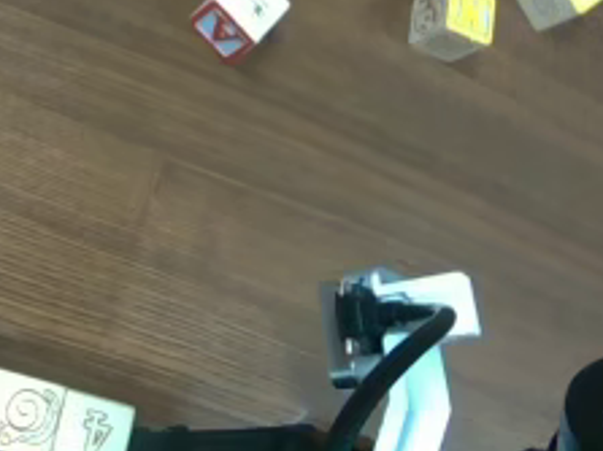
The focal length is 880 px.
- camera-to-spot at 415,120 distance (cm): 49.4
- camera-to-spot at 396,139 distance (cm): 48.5
- camera-to-spot at 60,82 distance (cm): 38.5
